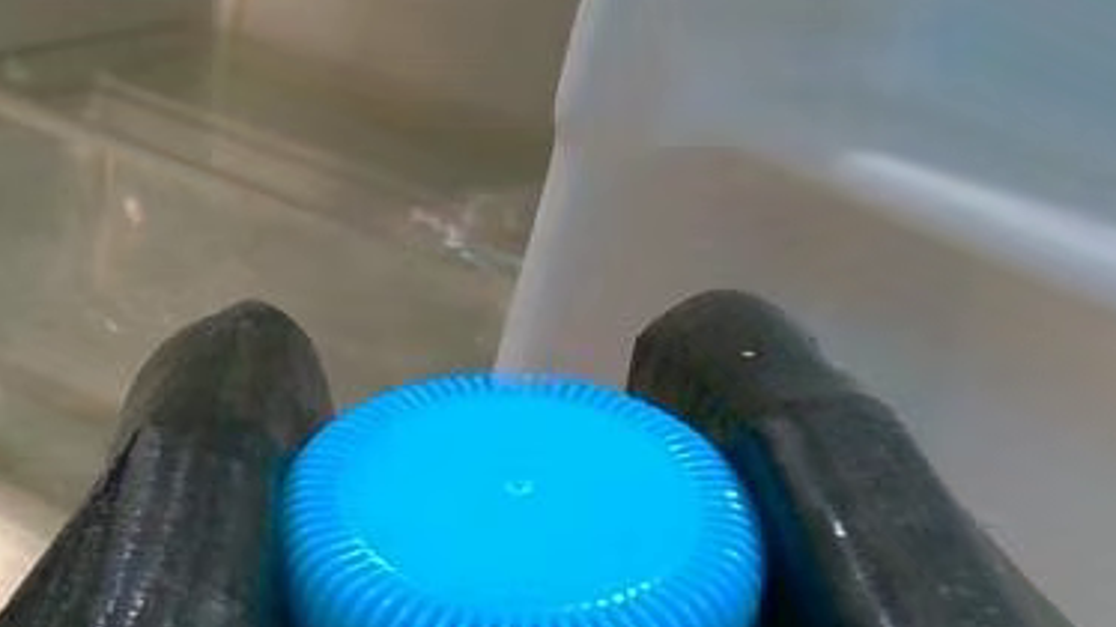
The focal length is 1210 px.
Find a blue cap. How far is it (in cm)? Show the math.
Position in the image: (526, 556)
Edges: (290, 624), (750, 624)
Size in the image = 750 - 290 = 460 px
Real size ≈ 2.6 cm
Distance = focal length * real size / size in the image = 1210 * 2.6 / 460 = 6.8 cm
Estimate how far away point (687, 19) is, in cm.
23.9
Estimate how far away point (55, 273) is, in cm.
64.4
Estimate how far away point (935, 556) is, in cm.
6.3
